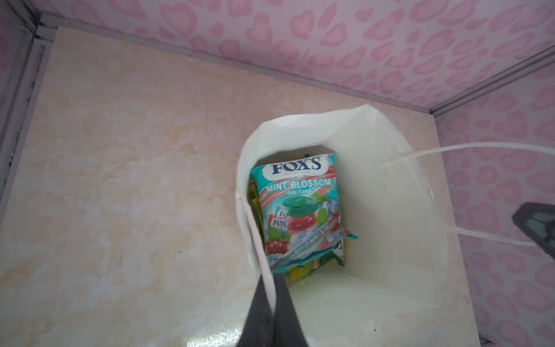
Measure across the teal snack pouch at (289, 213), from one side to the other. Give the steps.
Real size ~ 10.7 cm
Opposite edges: (262, 221), (339, 201)
Apparent size = sqrt((339 - 262)**2 + (221 - 201)**2) = 80 px
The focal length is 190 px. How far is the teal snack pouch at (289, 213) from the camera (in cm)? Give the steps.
Distance = focal length * real size / apparent size = 190 * 10.7 / 80 = 25.4 cm
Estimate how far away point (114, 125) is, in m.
0.387
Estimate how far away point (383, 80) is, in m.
0.609
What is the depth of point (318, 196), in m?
0.257
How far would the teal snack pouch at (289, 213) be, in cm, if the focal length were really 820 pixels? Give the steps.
Distance = focal length * real size / apparent size = 820 * 10.7 / 80 = 109.7 cm
